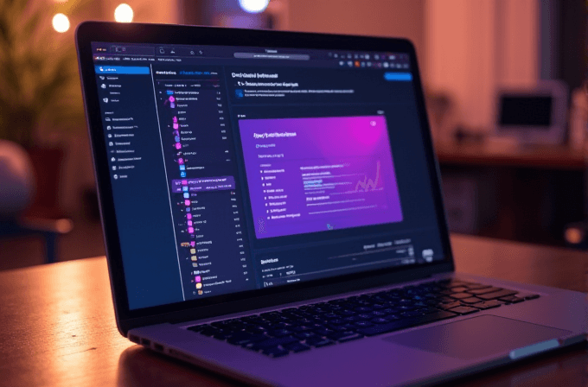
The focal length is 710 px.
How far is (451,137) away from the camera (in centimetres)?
486

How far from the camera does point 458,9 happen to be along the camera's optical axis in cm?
510

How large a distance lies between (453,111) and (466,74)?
28 centimetres

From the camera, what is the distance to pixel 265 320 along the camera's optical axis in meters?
0.66

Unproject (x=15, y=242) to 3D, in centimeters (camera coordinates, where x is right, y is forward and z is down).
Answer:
(-173, 438, 30)

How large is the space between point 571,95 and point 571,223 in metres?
1.35

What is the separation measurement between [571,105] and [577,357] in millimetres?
4462

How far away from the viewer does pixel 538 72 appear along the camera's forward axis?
4867 millimetres

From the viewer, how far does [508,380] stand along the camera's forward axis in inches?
21.6

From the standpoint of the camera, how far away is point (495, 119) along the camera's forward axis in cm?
427

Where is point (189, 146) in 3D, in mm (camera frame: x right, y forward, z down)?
(-106, 721, -48)

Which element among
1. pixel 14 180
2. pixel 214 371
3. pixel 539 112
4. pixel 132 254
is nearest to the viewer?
pixel 214 371

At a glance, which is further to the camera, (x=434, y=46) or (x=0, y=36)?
(x=434, y=46)

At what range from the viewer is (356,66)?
0.88 meters

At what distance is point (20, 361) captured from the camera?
60cm

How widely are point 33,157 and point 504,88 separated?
290 centimetres

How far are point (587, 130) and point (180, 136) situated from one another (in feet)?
9.86

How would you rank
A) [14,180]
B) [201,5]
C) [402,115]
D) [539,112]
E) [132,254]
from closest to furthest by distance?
[132,254] → [402,115] → [14,180] → [539,112] → [201,5]

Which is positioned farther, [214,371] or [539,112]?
[539,112]

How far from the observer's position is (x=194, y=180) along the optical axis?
714 millimetres

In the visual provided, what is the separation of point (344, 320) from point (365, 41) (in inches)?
15.8

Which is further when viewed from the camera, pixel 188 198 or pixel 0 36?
pixel 0 36

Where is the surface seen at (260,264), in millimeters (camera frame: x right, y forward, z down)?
(-35, 741, 75)
